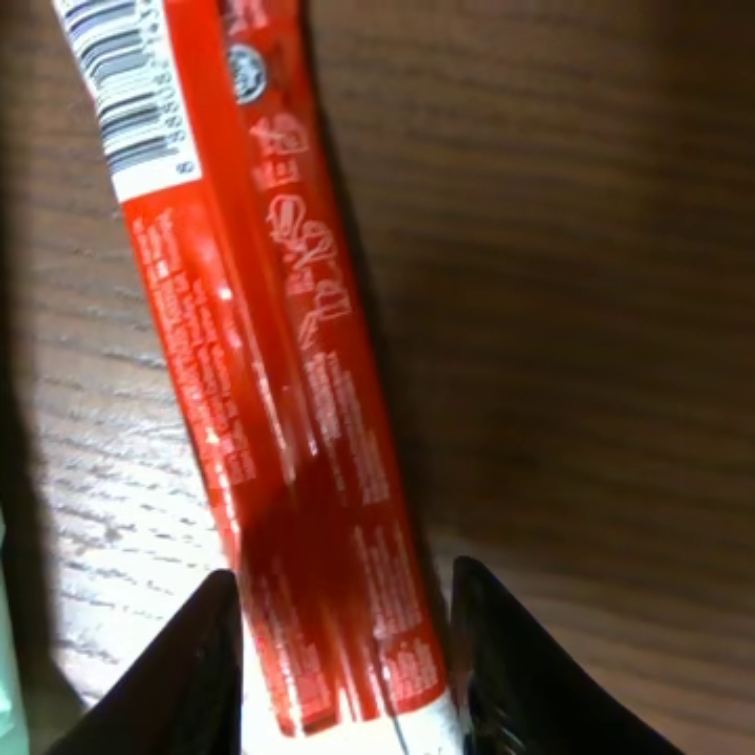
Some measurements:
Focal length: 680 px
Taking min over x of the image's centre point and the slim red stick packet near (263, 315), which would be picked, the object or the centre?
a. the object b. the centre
a. the object
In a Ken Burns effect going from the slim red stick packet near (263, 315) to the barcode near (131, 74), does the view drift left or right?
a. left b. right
a. left
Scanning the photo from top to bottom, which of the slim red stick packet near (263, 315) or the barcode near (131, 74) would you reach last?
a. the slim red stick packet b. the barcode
a. the slim red stick packet
